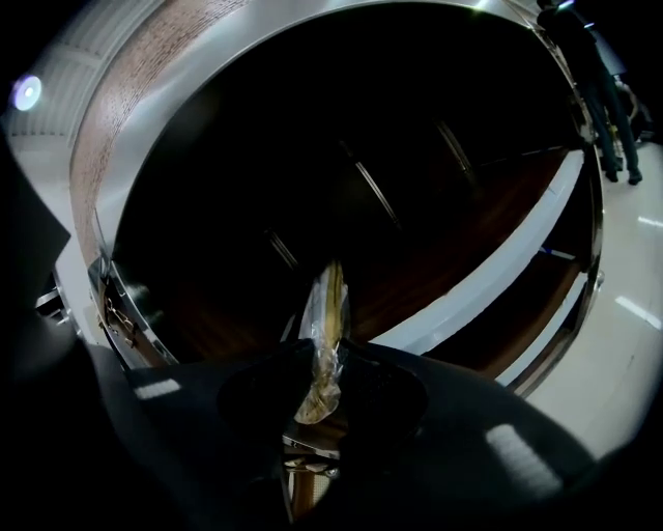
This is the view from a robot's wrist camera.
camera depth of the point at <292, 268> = 51.0 centimetres
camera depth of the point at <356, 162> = 41.4 centimetres
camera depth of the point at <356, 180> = 43.0 centimetres
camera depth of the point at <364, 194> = 44.0 centimetres
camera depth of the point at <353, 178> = 42.8 centimetres
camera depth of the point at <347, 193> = 44.2 centimetres
